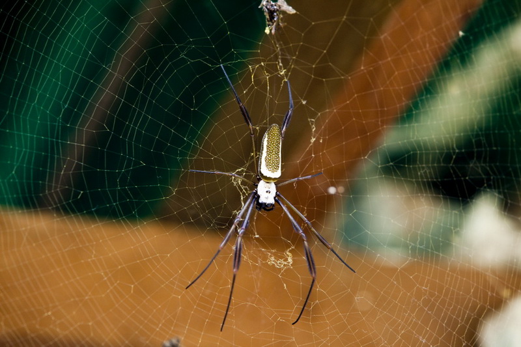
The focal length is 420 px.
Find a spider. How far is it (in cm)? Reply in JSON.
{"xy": [266, 198], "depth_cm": 17.0}
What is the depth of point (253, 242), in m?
0.202
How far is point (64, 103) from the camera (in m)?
0.184
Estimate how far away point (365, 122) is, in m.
0.212
